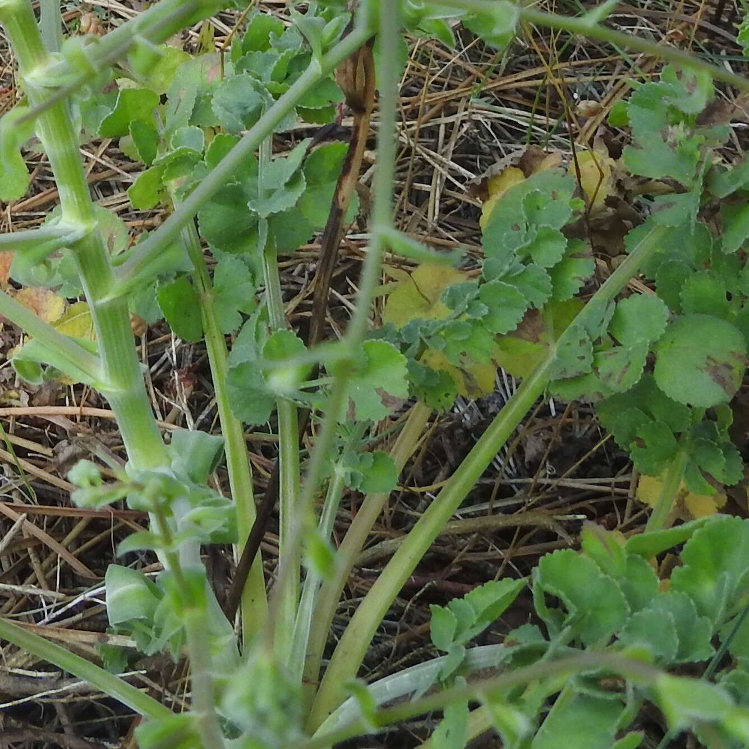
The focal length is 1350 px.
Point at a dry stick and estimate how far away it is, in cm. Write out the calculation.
Location: (327, 266)
Endpoints: (231, 617), (371, 46)
Size in pixels = √((371 - 231)² + (617 - 46)²) = 588 px
Actual size ≈ 19.2 cm
Depth = focal length × actual size / size in pixels = 1350 × 19.2 / 588 = 44.1 cm
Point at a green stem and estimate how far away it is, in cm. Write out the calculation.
Location: (285, 435)
Endpoints: (265, 115), (289, 646)
Size in pixels = √((289 - 265)² + (646 - 115)²) = 532 px
Actual size ≈ 17.9 cm
Depth = focal length × actual size / size in pixels = 1350 × 17.9 / 532 = 45.4 cm
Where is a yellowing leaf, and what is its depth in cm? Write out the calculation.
Location: (682, 497)
Endpoints: (637, 486), (721, 508)
Size in pixels = √((721 - 637)² + (508 - 486)²) = 87 px
Actual size ≈ 3.0 cm
Depth = focal length × actual size / size in pixels = 1350 × 3.0 / 87 = 46.6 cm
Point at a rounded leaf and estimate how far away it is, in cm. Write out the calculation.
Location: (700, 361)
Endpoints: (674, 399), (726, 322)
Size in pixels = √((726 - 674)² + (399 - 322)²) = 93 px
Actual size ≈ 2.9 cm
Depth = focal length × actual size / size in pixels = 1350 × 2.9 / 93 = 42.1 cm
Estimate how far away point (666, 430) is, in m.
0.441
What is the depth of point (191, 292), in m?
0.467
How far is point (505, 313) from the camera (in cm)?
42.9
